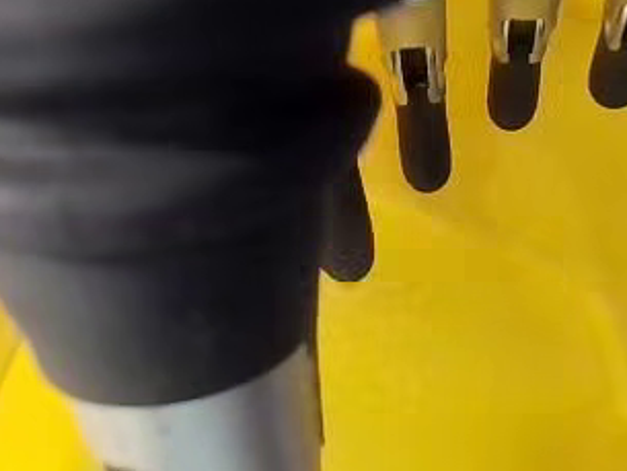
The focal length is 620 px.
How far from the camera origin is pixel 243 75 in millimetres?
50

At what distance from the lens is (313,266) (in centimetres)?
6.2

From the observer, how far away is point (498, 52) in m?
0.150

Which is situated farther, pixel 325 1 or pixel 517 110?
pixel 517 110

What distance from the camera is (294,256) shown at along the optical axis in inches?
2.27

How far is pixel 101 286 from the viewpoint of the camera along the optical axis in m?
0.054

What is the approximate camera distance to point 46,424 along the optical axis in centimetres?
17.4

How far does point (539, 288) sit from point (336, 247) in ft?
0.378

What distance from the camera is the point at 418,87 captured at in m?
0.148

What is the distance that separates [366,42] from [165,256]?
0.445 ft

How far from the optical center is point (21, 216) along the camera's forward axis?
5.3 centimetres

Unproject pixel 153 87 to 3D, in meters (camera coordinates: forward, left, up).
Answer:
(0.048, 0.011, 0.011)

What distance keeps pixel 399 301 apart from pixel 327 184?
0.163 m

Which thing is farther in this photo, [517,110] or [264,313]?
[517,110]

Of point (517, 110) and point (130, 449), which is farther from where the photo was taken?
point (517, 110)

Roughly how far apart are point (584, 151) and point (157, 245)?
209 millimetres

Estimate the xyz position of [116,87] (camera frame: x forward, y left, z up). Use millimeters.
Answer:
(47, 14, 10)

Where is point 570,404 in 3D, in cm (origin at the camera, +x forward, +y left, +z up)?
(24.5, -10.9, -7.2)

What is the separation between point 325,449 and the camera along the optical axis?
210mm
